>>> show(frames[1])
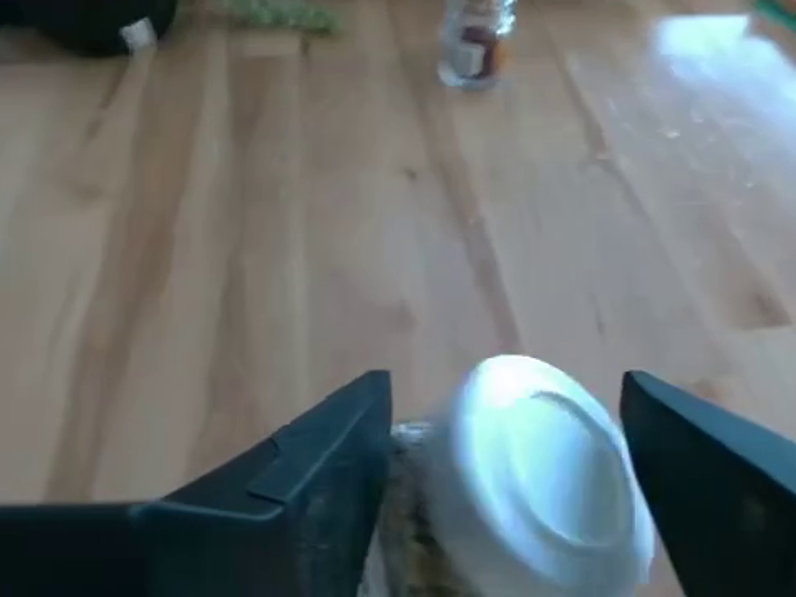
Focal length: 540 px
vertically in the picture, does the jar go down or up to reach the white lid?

down

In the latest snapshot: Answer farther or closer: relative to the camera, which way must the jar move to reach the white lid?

closer

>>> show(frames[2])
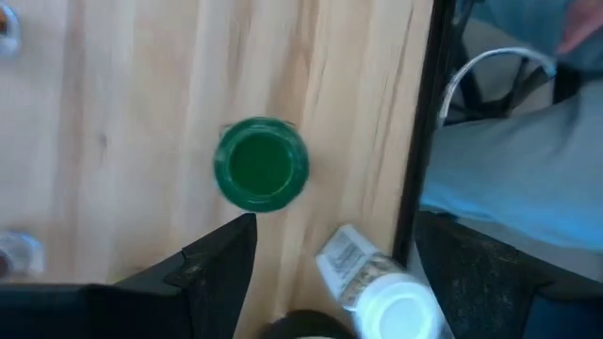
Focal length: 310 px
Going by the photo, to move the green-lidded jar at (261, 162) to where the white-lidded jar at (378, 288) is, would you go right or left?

right

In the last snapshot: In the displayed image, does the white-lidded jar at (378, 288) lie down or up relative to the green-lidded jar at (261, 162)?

down

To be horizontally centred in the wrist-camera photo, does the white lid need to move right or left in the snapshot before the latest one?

left

